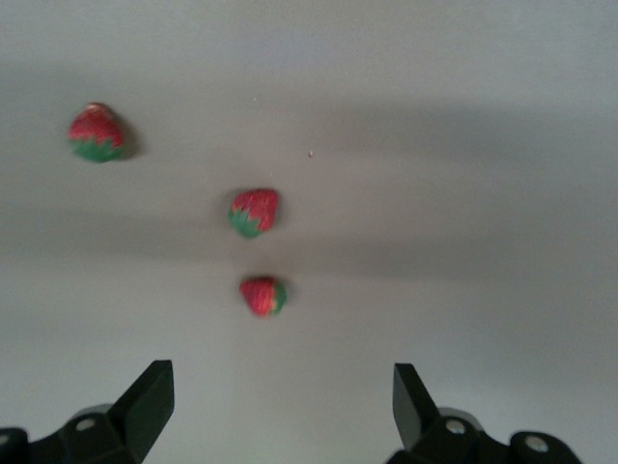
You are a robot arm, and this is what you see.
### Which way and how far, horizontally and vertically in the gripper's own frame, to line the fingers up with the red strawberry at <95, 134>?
Left by 0.123 metres / up by 0.113 metres.

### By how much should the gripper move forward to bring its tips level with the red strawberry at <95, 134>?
0.081 metres.

